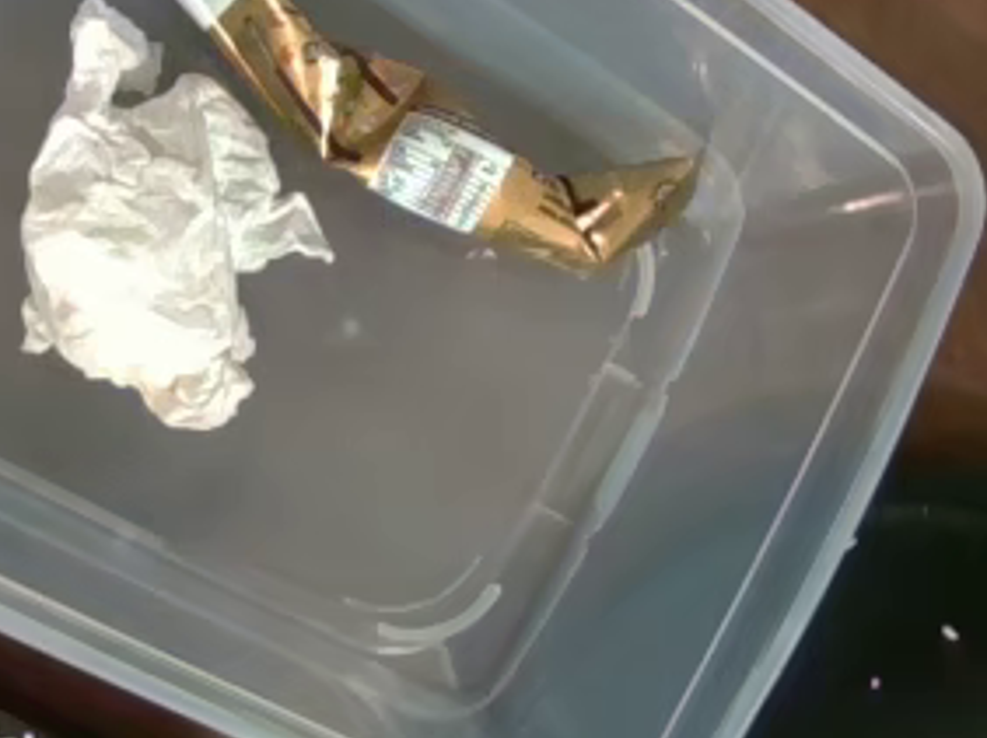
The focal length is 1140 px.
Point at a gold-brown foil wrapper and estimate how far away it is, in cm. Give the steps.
Pixel: (358, 99)
Edges: (214, 40), (658, 230)
Size in the image = √((658 − 214)² + (230 − 40)²) = 483 px
True size ≈ 12.5 cm
Depth = focal length × true size ÷ size in the image = 1140 × 12.5 ÷ 483 = 29.5 cm
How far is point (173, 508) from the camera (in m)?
0.314
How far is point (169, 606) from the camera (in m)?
0.311
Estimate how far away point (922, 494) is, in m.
0.364
